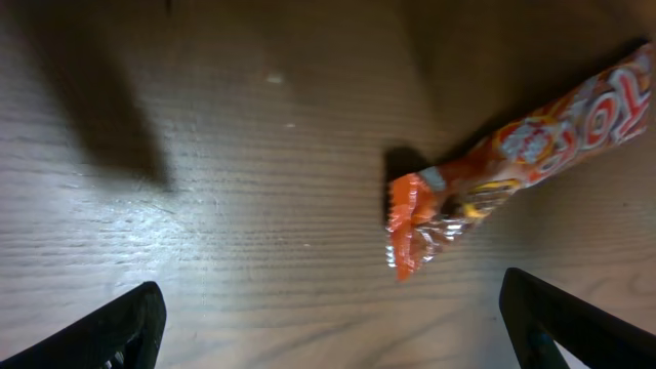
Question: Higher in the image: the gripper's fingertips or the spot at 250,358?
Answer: the gripper's fingertips

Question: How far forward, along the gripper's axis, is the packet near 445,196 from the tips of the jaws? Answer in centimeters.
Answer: 6.0

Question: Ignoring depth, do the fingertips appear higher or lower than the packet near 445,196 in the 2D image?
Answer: lower

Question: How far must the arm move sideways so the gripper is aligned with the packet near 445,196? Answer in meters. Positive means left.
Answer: -0.053

